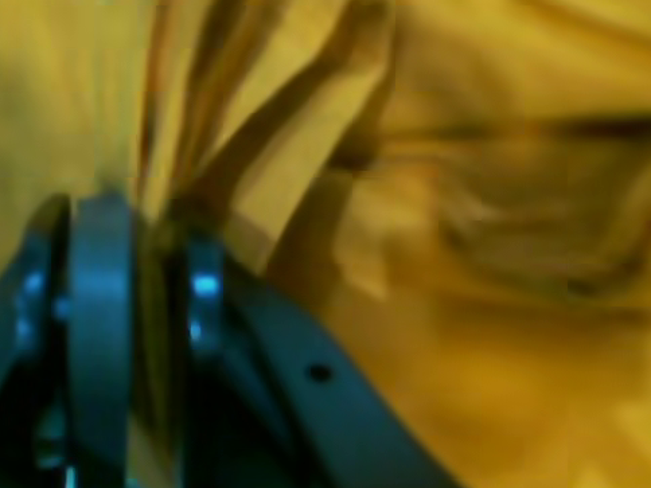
The scene depth at the point at column 39, row 352 is 3.3 inches.
The point at column 475, row 23 lies at roughly 5.1 inches from the camera.
From the viewpoint of this photo, the point at column 377, row 455 is 2.8 inches away.
The distance from the camera to the point at column 350, row 465 comes out to 2.7 inches.
